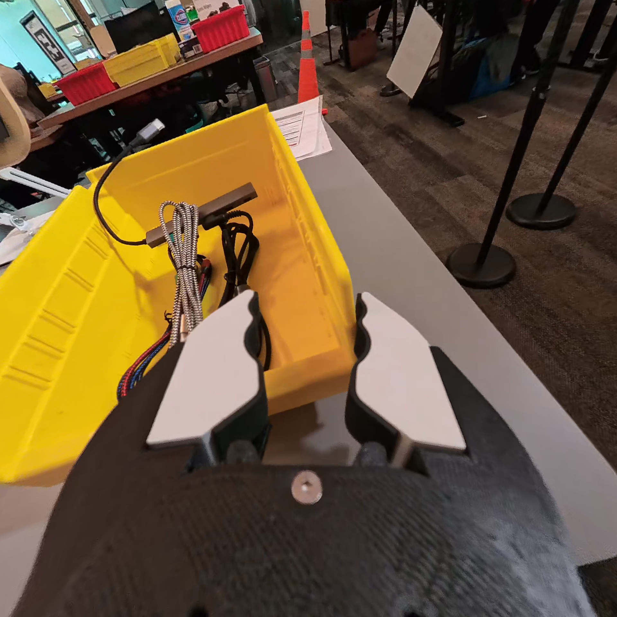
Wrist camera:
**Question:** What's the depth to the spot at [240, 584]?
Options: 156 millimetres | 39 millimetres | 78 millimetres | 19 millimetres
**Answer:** 39 millimetres

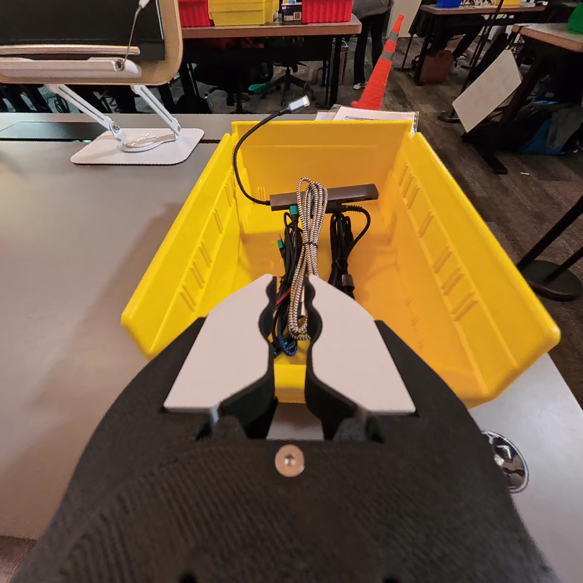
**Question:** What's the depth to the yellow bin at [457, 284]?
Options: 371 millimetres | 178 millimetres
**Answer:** 178 millimetres

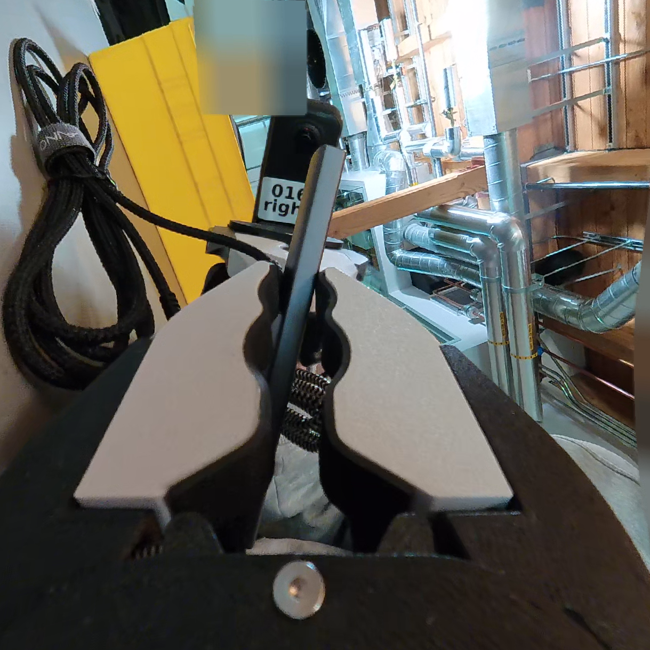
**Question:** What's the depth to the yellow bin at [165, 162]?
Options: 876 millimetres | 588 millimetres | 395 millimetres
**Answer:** 395 millimetres

